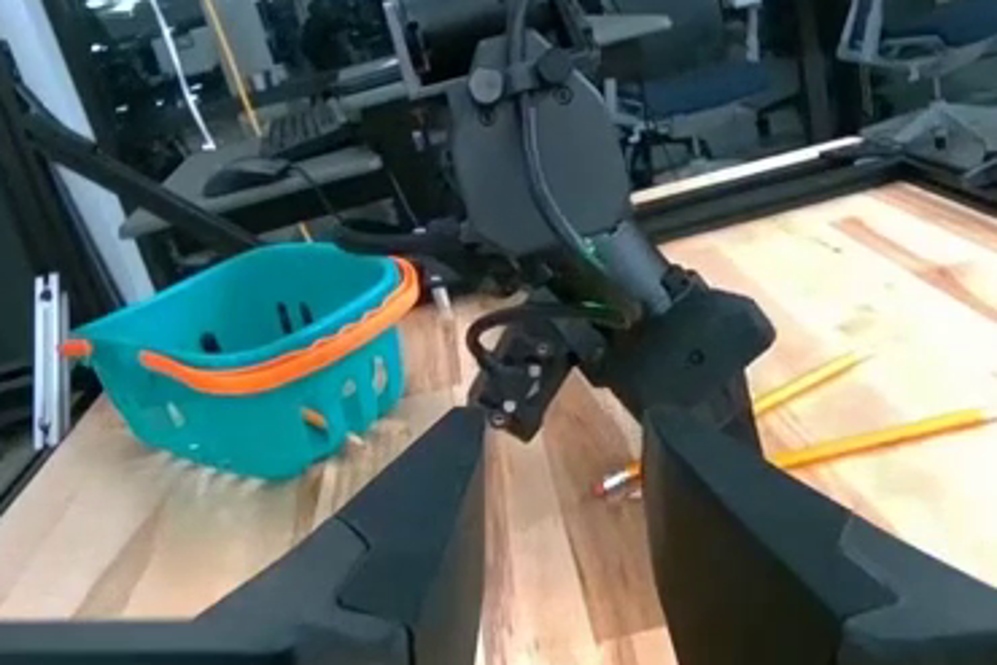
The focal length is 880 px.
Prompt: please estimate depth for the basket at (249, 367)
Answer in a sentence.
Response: Its depth is about 46.4 cm.

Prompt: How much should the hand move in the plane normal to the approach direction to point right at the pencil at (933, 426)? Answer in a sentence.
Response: You'd move 20.1 cm to the right and 15.0 cm down.

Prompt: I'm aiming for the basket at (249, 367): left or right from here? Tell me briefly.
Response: Left, as far as I can tell.

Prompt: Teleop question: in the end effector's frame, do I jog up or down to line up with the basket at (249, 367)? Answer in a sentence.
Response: Move the gripper down.

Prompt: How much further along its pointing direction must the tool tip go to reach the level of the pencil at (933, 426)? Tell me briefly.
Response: Close to 26.9 cm.

